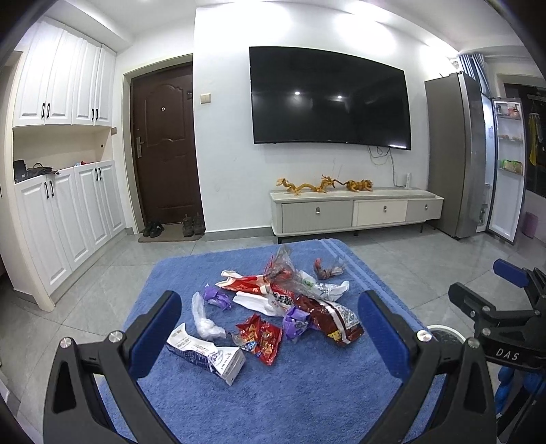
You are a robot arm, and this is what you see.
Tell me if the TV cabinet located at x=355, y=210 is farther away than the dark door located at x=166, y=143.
No.

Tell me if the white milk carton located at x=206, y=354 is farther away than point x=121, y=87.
No.

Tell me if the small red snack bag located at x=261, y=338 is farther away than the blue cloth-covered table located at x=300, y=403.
Yes.

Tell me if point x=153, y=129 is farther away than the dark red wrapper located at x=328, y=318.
Yes.

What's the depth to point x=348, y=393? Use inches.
8.3 inches.

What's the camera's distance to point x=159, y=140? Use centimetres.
201.2 centimetres.

